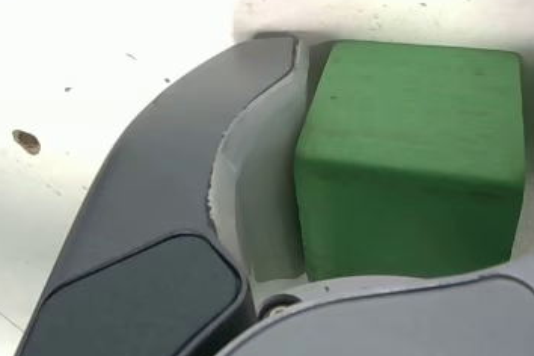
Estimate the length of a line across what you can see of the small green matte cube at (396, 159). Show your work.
Actual size: about 4.0 cm
Edge pixels: (294, 162), (523, 156)
Size in the image = sqrt((523 - 294)^2 + (162 - 156)^2) = 229 px
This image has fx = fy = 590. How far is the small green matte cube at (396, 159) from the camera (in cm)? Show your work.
Distance from the camera = focal length * actual size / size in the image = 590 * 4.0 / 229 = 10.3 cm
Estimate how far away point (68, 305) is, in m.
0.068
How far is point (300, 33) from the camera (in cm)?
13.6
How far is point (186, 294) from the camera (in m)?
0.067
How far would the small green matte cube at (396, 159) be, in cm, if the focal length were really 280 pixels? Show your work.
Distance from the camera = focal length * actual size / size in the image = 280 * 4.0 / 229 = 4.9 cm
